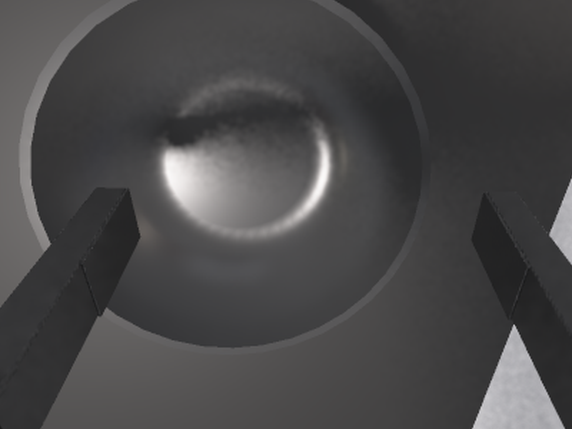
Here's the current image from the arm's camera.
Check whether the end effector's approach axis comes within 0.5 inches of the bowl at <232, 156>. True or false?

False

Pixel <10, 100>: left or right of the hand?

Left

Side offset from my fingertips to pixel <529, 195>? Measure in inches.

3.7 inches to the right

